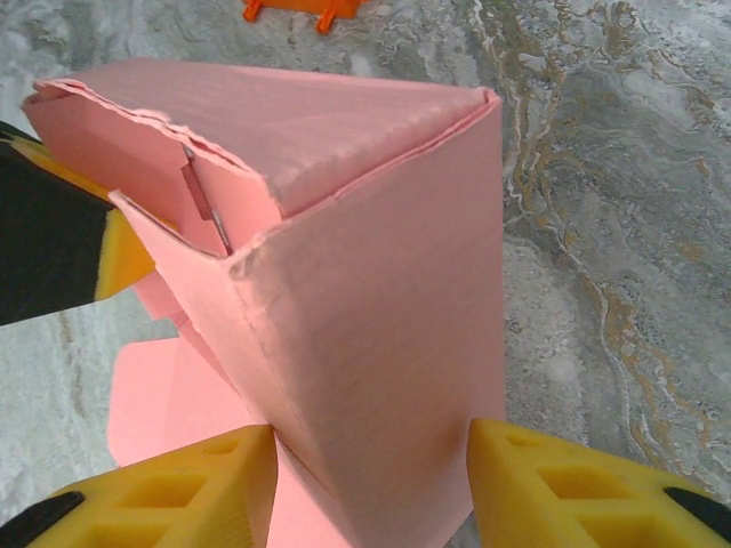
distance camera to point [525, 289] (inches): 8.3
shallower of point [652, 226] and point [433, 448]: point [433, 448]
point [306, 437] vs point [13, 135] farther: point [13, 135]
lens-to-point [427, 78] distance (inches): 10.0
